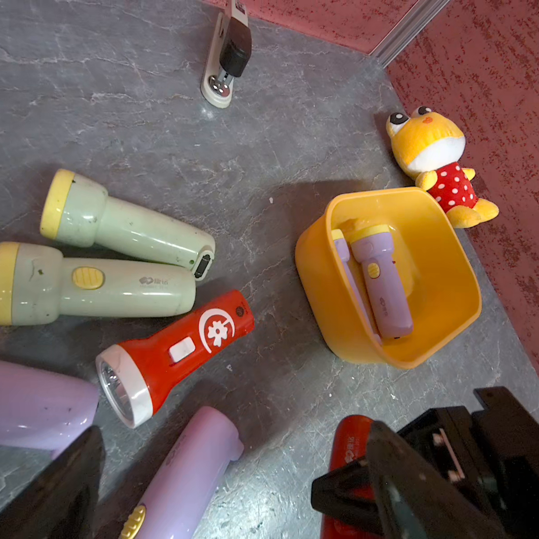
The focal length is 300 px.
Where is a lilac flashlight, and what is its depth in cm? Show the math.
Pixel: (181, 477)
Endpoints: (159, 468), (210, 500)
Apparent size = sqrt((210 - 159)^2 + (500 - 468)^2) = 60 px
Physical size: about 3.6 cm
Depth = focal length * physical size / apparent size = 300 * 3.6 / 60 = 18.0 cm
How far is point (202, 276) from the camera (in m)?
0.244
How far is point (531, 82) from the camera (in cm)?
51.3
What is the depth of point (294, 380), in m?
0.281
